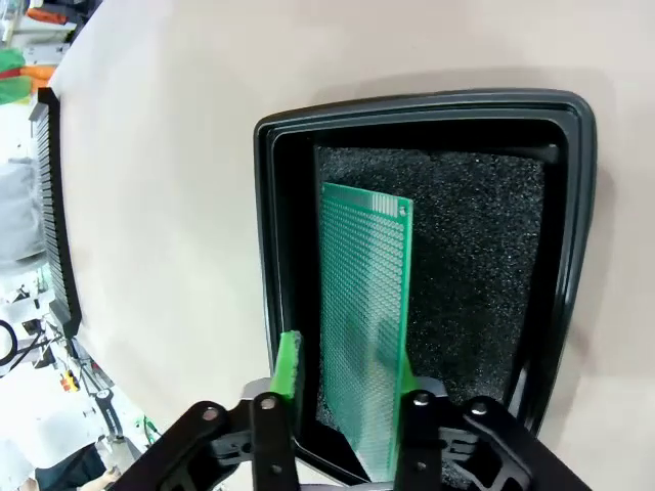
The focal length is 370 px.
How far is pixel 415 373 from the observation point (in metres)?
0.164

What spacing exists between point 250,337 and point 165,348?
163 mm

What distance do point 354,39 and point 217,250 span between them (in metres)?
0.168

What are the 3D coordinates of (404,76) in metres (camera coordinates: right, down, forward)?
(0.033, -0.077, 0.144)

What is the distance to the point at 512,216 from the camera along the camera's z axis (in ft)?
0.397

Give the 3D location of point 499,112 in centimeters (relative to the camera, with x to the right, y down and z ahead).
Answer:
(5.3, -4.4, 10.0)

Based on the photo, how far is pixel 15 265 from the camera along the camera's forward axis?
927mm

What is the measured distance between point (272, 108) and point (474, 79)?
4.45 inches

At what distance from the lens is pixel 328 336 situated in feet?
0.602

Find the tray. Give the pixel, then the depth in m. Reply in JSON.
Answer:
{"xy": [274, 257], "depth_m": 0.174}

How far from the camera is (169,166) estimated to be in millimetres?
275

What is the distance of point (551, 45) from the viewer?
104mm

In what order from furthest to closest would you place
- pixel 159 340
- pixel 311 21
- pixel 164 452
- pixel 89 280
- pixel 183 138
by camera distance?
pixel 89 280
pixel 159 340
pixel 183 138
pixel 311 21
pixel 164 452

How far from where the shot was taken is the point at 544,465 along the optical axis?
0.229 feet

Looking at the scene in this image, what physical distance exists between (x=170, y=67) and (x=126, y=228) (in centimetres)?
18.8

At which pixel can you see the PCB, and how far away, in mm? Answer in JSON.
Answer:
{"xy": [365, 339], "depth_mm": 138}

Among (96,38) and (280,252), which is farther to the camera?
(96,38)

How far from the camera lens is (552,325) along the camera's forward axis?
0.330 ft

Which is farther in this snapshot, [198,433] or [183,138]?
[183,138]
